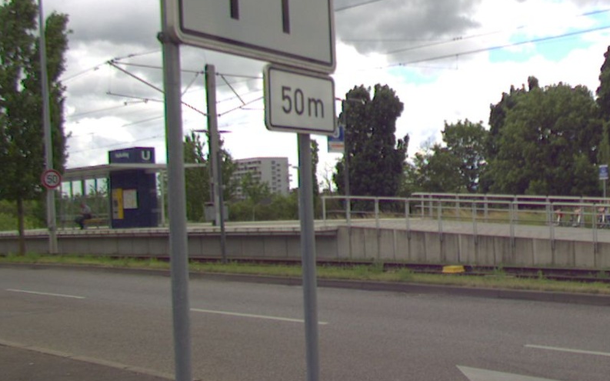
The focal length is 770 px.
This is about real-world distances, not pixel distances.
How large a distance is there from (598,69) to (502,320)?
126 feet

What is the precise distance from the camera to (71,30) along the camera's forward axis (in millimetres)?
29402

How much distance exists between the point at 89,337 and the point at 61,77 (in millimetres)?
21004

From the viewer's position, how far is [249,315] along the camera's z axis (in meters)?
11.4

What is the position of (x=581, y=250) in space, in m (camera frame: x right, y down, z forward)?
(6.78, 1.44, 17.99)

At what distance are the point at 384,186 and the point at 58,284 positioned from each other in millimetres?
40222

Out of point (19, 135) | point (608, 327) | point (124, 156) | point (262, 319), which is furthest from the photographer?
point (124, 156)

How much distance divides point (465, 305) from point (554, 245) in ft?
26.3

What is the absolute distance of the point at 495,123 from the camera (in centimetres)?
4970

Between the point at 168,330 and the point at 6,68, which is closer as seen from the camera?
the point at 168,330

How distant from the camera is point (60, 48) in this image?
2943 cm

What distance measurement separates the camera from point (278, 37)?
4.04 metres

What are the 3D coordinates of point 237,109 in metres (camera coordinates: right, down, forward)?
(-2.67, -3.27, 33.27)

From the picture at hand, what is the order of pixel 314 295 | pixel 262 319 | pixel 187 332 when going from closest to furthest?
pixel 187 332, pixel 262 319, pixel 314 295

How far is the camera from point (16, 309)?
13.5 metres

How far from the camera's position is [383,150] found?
57.5m

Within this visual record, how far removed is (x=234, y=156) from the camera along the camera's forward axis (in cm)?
5568

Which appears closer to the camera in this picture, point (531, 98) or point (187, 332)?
point (187, 332)

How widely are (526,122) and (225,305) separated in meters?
34.9

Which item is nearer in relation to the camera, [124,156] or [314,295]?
[314,295]

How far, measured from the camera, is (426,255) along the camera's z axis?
71.2 feet

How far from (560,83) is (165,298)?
36.8m

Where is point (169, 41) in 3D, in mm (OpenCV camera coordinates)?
(-573, -636, 3537)
